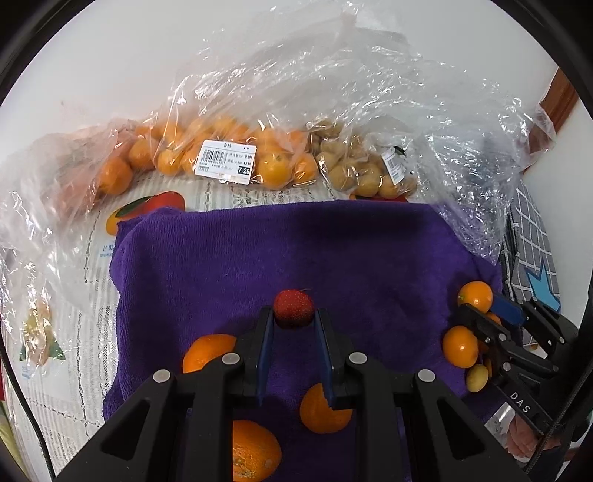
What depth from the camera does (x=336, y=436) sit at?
11.4 cm

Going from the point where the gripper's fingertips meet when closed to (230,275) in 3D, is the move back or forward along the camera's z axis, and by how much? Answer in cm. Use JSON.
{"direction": "forward", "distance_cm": 2.7}

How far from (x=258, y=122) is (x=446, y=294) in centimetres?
24.7

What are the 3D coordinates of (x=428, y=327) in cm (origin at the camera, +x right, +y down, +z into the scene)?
(11.4, 5.9, 16.1)

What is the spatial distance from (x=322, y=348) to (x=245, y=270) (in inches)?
3.68

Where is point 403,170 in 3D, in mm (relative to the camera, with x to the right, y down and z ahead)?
(117, -92, 210)

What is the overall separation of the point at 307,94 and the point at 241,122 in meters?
0.08

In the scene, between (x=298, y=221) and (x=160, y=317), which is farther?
(x=298, y=221)

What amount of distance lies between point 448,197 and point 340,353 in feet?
0.68

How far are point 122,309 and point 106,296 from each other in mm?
57

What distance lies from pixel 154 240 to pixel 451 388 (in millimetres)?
261

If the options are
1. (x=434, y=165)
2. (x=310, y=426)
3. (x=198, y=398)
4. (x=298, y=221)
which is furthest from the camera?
(x=434, y=165)

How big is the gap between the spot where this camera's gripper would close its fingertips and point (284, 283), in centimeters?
3.8

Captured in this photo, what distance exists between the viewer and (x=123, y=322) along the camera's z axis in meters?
0.10

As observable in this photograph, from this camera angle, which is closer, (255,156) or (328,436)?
(328,436)

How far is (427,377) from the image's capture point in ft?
0.20

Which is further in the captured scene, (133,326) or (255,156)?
(255,156)

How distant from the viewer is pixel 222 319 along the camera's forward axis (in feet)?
0.47

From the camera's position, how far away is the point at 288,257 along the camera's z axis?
172 mm

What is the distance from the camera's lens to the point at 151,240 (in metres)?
0.13

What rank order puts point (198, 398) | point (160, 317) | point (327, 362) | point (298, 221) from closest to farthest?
point (198, 398) < point (327, 362) < point (160, 317) < point (298, 221)

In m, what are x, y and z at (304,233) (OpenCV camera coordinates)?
(0.009, -0.018, 0.171)

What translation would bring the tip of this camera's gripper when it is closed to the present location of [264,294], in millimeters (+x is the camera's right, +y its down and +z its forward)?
(-20, -9, 27)

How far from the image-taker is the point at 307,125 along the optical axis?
21.2cm

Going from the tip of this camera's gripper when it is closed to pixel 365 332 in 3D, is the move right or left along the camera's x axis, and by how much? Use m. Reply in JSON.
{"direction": "right", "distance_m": 0.053}

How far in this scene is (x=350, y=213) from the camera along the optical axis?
0.17 meters

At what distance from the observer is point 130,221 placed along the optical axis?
0.16 metres
